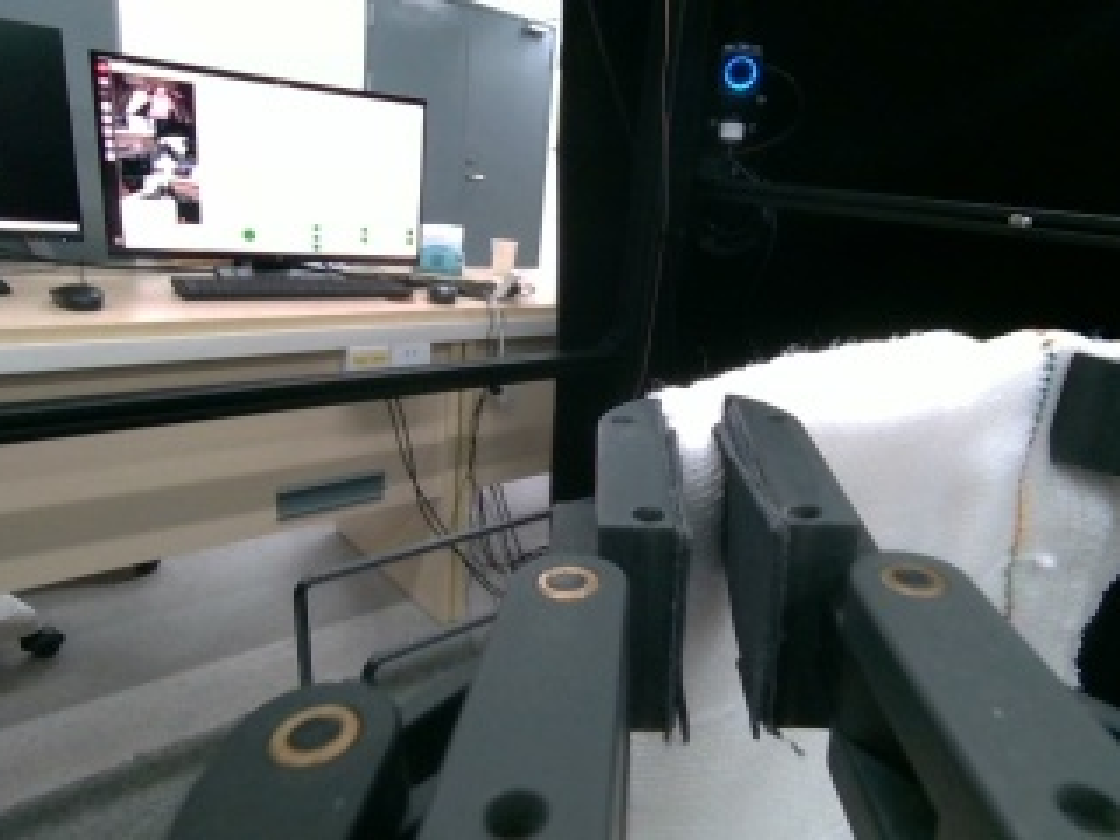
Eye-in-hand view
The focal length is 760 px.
The real-world width of the monitor at (264, 166) is close to 0.36 metres.
Seen from the camera, the monitor at (264, 166) lies at a depth of 1.52 metres.
